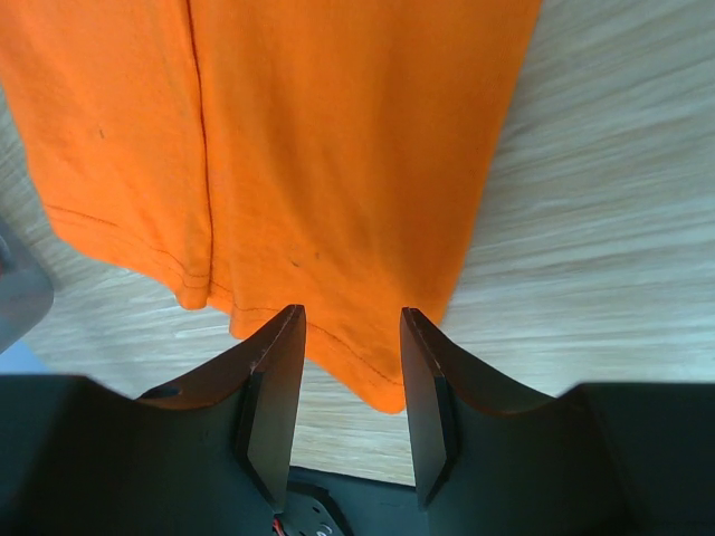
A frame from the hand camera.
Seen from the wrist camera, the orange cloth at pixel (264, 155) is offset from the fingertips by 3 cm to the left.
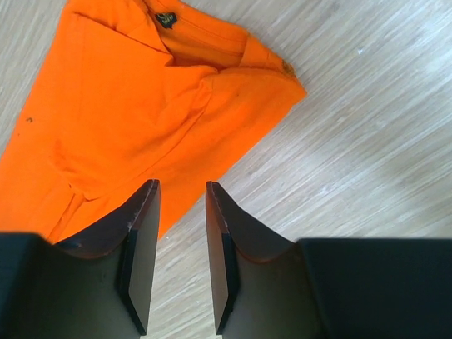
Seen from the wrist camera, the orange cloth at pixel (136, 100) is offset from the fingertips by 4 cm to the left.
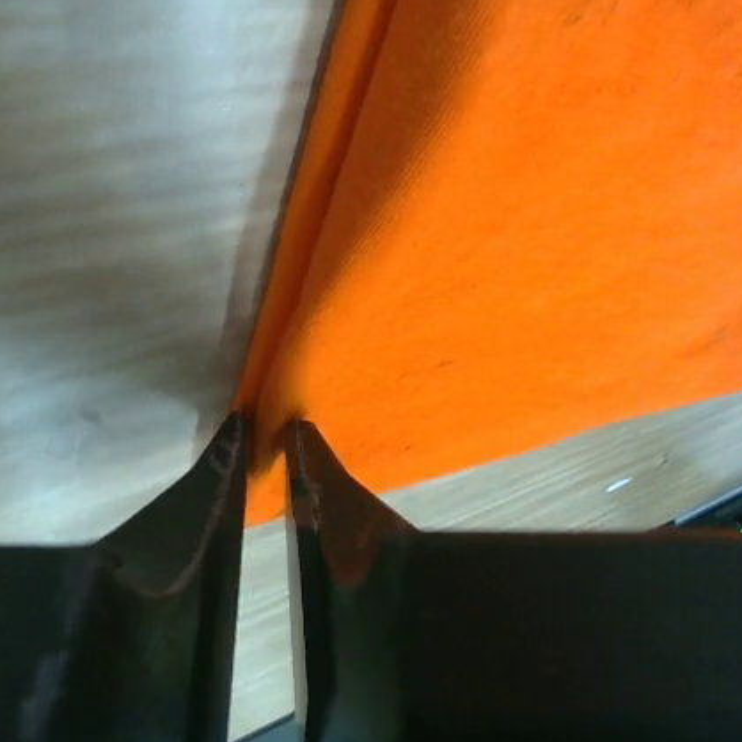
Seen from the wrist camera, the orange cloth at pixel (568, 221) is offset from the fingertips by 6 cm to the right.
